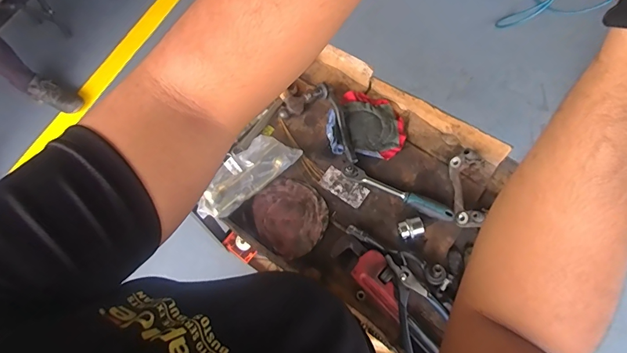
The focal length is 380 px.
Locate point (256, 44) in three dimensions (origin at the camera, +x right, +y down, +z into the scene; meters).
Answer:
(-0.038, -0.087, 0.253)

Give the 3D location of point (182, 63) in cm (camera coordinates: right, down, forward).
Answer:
(-8.9, -7.6, 25.8)

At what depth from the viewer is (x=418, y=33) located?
200.5 centimetres

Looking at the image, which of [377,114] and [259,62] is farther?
[377,114]

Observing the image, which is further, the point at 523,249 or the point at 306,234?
the point at 306,234

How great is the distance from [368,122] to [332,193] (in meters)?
0.180

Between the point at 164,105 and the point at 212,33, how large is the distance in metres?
0.058

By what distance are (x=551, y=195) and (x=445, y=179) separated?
590 millimetres

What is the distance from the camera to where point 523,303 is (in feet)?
0.873

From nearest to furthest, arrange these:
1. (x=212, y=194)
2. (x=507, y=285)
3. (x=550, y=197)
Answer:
(x=550, y=197) < (x=507, y=285) < (x=212, y=194)

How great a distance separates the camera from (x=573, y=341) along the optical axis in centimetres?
25.5

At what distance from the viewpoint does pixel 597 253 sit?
0.236 meters

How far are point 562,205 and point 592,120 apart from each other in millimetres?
54

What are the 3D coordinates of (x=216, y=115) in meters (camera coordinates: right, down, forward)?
(-0.072, -0.045, 0.282)

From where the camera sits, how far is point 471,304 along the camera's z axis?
0.307 meters

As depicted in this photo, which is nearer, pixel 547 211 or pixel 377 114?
pixel 547 211

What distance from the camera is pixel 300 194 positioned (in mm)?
802

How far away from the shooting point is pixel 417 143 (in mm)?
850

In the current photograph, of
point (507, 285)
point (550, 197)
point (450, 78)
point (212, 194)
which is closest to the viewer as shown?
point (550, 197)

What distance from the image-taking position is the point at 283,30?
252mm

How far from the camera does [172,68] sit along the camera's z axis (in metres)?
0.260

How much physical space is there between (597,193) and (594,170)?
0.014m

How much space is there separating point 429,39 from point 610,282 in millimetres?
1967
